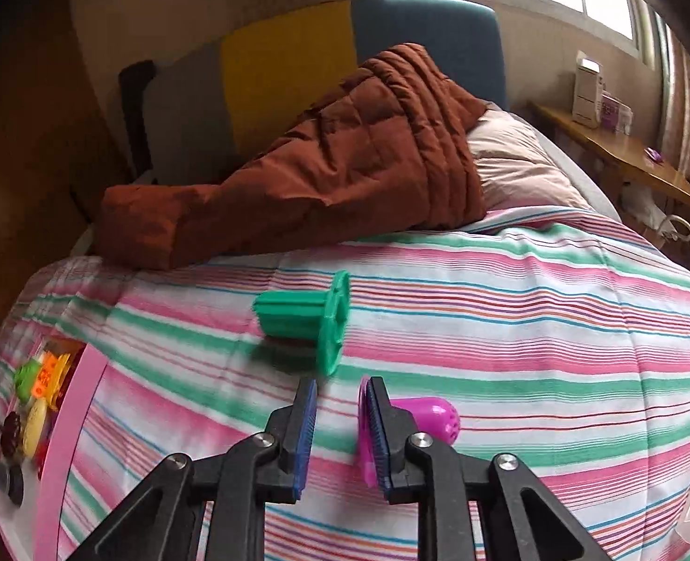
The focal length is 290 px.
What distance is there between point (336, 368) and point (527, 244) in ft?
0.686

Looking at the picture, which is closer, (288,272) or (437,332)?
(437,332)

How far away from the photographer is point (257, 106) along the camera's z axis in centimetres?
65.6

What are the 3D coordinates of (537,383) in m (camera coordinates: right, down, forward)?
(0.127, 0.063, 0.148)

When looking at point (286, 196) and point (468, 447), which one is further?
point (286, 196)

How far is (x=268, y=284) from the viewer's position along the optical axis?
246mm

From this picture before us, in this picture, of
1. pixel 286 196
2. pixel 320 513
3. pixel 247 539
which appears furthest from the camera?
pixel 286 196

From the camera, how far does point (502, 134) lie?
350 millimetres

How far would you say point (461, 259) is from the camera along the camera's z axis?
23.2 centimetres

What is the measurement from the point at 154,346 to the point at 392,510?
0.232 metres

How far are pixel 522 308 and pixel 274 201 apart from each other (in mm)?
223

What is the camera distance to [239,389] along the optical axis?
0.587 ft

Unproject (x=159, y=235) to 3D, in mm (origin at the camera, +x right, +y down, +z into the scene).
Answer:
(-204, -55, 268)

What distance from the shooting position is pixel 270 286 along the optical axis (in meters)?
0.244

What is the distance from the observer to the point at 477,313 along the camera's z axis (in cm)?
19.4

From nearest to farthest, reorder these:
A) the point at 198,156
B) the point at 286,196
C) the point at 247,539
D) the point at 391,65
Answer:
the point at 247,539 → the point at 286,196 → the point at 391,65 → the point at 198,156

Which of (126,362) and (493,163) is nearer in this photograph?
(126,362)

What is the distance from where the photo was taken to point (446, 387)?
16.1cm

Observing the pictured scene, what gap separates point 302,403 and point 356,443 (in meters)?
0.074

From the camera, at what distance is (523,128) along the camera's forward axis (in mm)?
376

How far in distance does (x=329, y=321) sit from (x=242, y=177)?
0.583 ft

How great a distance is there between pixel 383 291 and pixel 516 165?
0.270 m

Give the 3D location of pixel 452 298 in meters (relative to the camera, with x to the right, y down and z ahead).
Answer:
(0.081, 0.012, 0.206)
